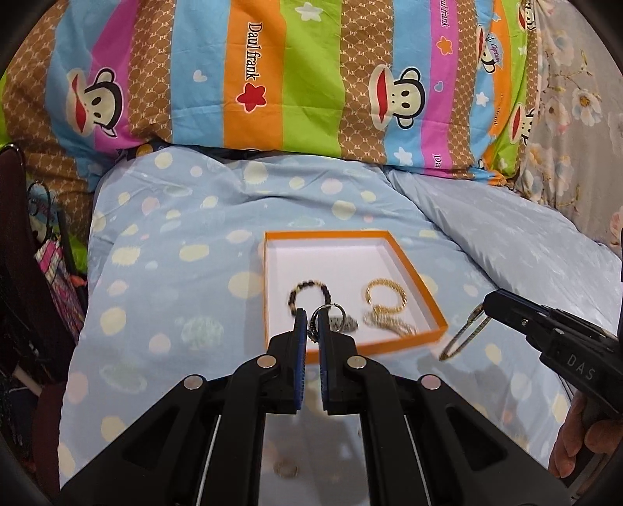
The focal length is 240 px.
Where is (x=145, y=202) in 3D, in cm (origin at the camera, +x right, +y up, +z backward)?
(-37.9, 11.6, -44.6)

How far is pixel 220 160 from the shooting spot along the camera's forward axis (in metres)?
0.555

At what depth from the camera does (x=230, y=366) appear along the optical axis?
0.711 ft

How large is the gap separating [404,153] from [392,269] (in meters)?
0.434

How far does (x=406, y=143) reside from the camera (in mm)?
616

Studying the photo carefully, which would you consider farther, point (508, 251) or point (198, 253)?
point (508, 251)

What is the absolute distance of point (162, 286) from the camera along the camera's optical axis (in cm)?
28.8

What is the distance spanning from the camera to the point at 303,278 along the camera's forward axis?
0.331 metres

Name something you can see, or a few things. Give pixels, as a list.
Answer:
- gold band (463, 335)
- silver ring (331, 311)

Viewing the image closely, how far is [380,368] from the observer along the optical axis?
7.4 cm

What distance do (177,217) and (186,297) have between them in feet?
0.744

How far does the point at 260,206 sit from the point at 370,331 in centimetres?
30.0

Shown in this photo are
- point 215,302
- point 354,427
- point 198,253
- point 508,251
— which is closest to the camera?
point 354,427

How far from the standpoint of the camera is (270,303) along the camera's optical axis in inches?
11.41

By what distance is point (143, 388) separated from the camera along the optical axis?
17.4 centimetres

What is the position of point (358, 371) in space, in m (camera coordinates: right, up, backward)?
(0.016, -0.040, -0.073)

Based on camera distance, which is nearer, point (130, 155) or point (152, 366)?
point (152, 366)

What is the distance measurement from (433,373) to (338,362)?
210 mm
